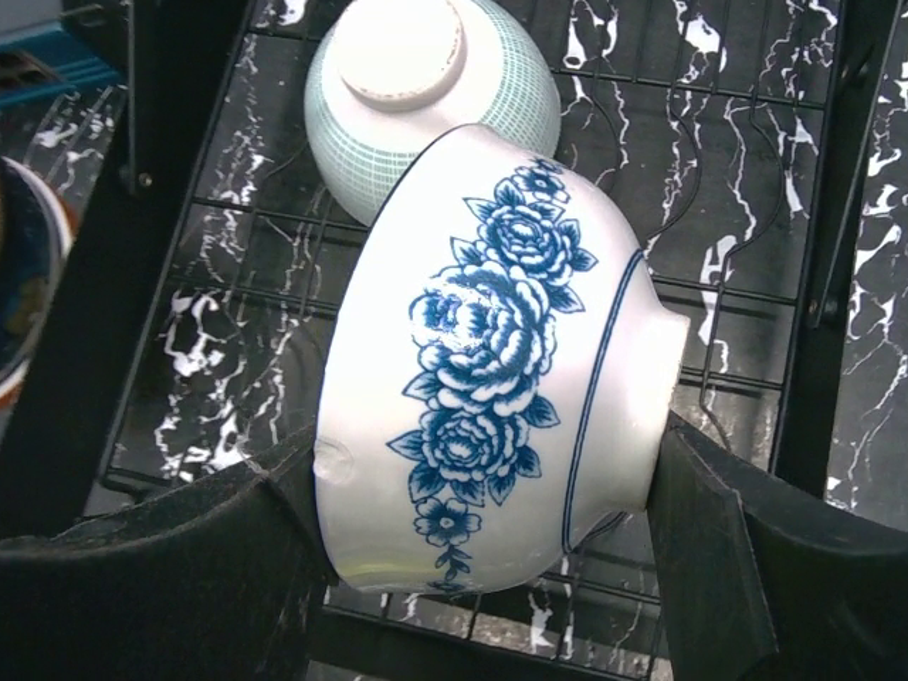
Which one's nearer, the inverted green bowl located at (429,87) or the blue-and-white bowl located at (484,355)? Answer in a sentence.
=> Looking at the inverted green bowl located at (429,87) and the blue-and-white bowl located at (484,355), the camera sits closer to the blue-and-white bowl.
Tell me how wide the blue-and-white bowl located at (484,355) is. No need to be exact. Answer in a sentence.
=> For the blue-and-white bowl located at (484,355), the width is 6 cm.
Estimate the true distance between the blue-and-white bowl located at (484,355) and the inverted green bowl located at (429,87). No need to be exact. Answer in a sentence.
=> The distance separating the blue-and-white bowl located at (484,355) and the inverted green bowl located at (429,87) is roughly 15 cm.
